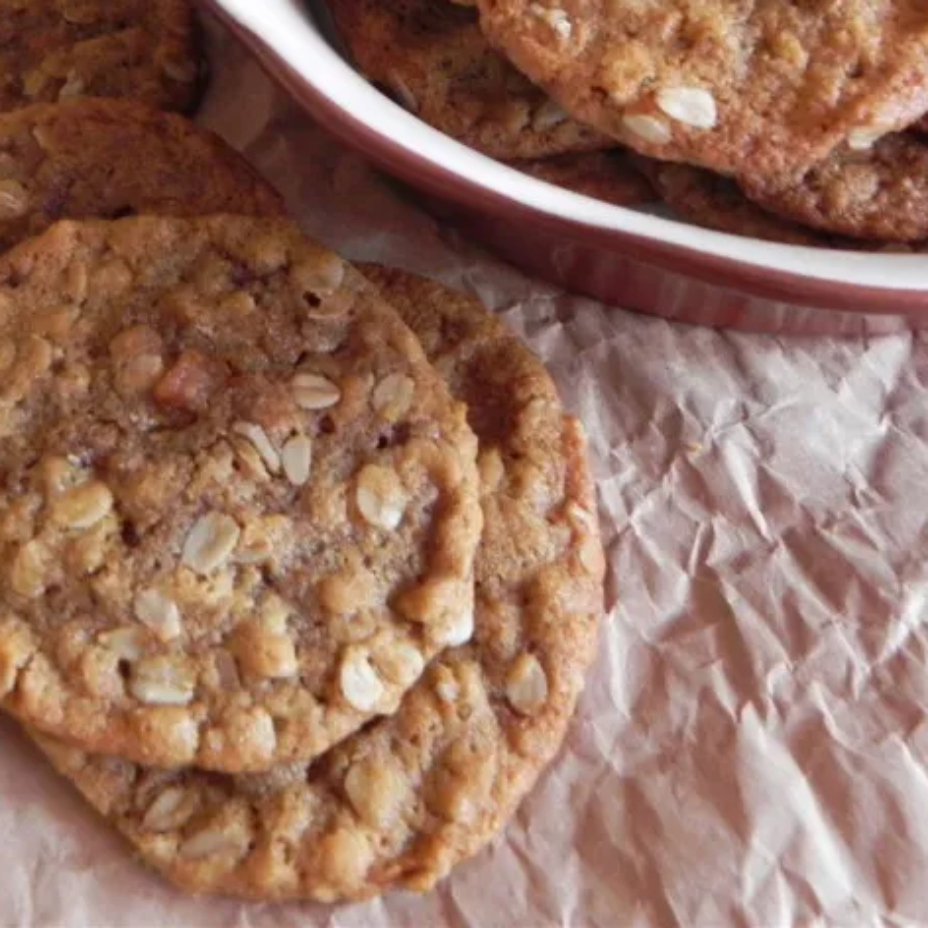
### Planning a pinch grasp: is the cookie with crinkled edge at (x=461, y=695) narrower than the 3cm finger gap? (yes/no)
no

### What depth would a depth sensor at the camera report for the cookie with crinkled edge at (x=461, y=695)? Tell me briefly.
The camera is 26.2cm from the cookie with crinkled edge at (x=461, y=695).

